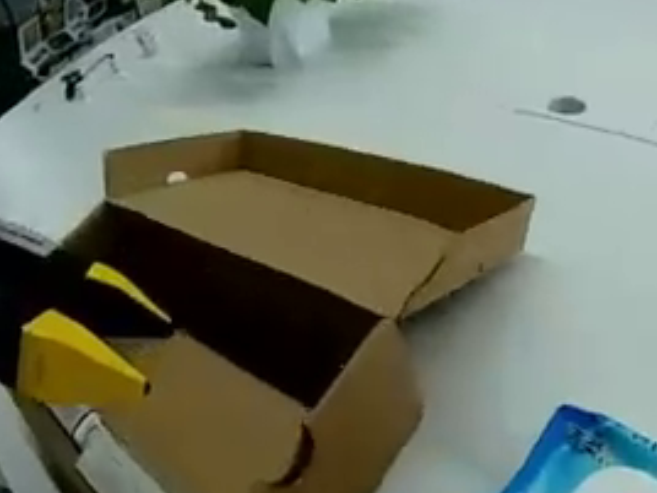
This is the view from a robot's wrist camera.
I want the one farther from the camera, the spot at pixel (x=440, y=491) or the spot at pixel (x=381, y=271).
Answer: spot at pixel (x=381, y=271)
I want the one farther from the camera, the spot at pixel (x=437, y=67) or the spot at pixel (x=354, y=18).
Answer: spot at pixel (x=354, y=18)
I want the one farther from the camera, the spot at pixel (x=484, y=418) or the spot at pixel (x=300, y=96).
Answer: spot at pixel (x=300, y=96)
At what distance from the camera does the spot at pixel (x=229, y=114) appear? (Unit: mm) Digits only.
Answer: 692
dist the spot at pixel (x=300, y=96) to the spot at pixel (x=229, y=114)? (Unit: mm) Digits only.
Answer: 104
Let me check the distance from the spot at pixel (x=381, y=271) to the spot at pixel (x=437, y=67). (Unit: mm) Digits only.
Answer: 440
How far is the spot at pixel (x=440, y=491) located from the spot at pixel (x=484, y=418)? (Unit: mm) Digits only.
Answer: 50
